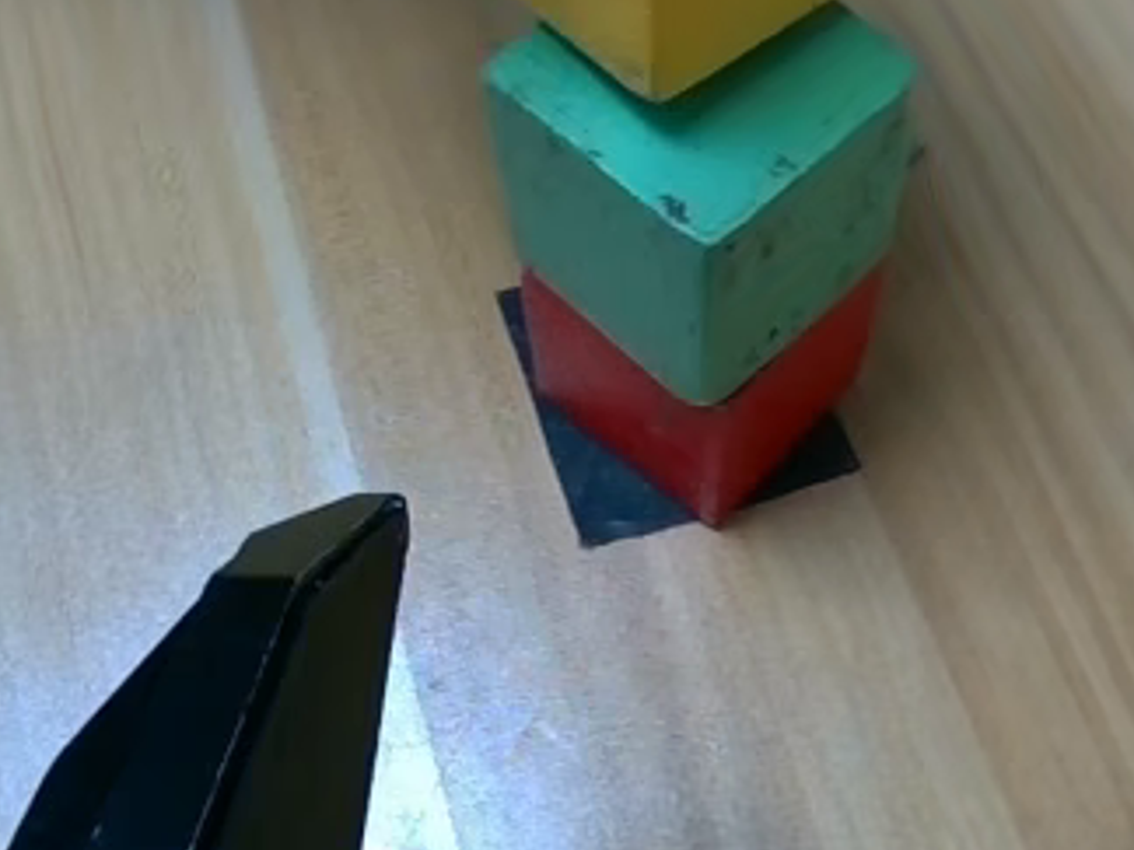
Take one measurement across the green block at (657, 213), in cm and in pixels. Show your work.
Real size ≈ 5.4 cm
Edge pixels: (513, 225), (897, 194)
Apparent size = √((897 - 513)² + (225 - 194)²) = 385 px
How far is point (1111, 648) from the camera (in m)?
0.21
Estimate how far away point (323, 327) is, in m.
0.24
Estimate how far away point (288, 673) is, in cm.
9.4
